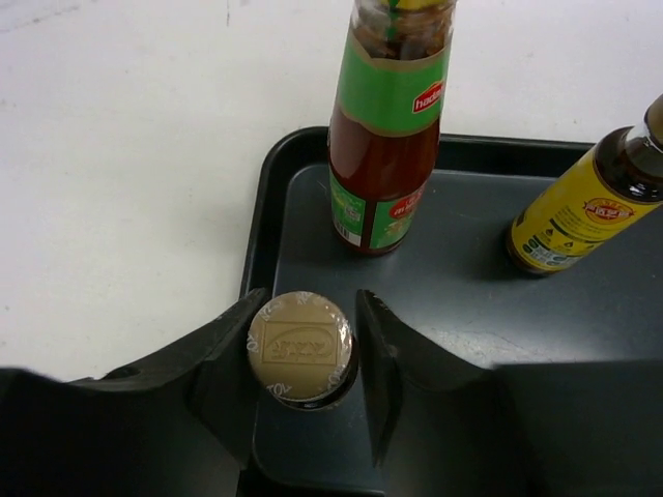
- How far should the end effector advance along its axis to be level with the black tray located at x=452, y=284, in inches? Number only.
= 2.8
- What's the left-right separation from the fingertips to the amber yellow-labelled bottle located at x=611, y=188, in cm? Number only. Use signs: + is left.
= -12.8
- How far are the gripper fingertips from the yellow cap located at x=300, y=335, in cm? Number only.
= 4.3
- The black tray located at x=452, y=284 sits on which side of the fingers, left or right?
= right
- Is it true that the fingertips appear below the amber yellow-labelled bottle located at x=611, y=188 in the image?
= yes
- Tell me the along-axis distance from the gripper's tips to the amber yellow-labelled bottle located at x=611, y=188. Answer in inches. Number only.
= 1.9
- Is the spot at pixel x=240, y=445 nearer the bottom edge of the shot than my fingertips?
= yes
